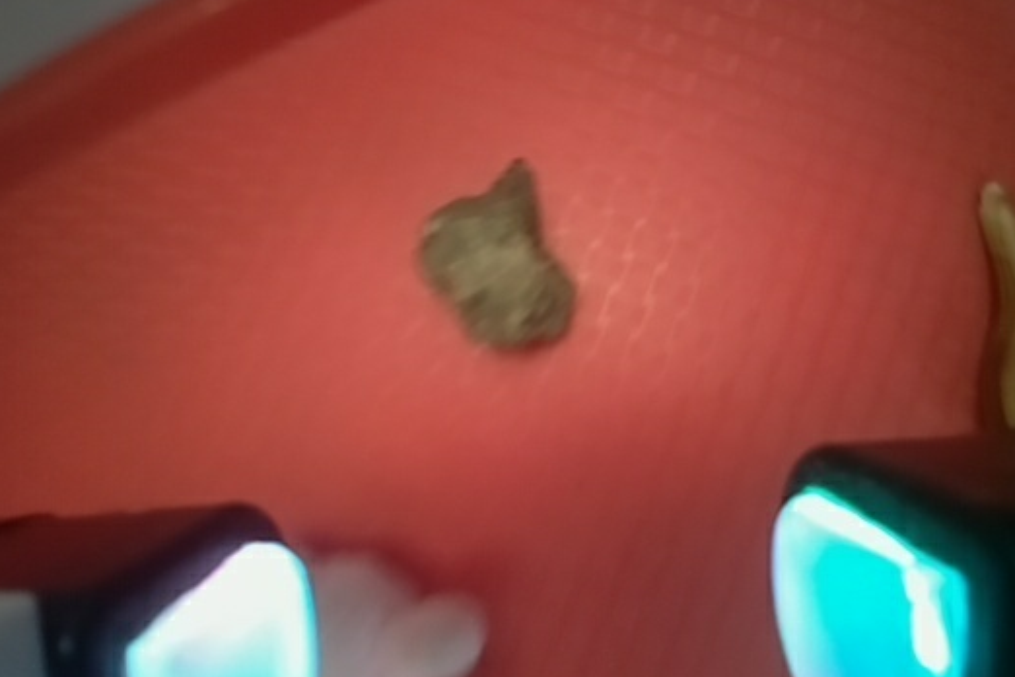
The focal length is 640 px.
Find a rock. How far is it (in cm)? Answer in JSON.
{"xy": [498, 261], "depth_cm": 12.7}
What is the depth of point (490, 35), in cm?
16.0
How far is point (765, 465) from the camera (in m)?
0.148
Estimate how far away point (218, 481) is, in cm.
15.5
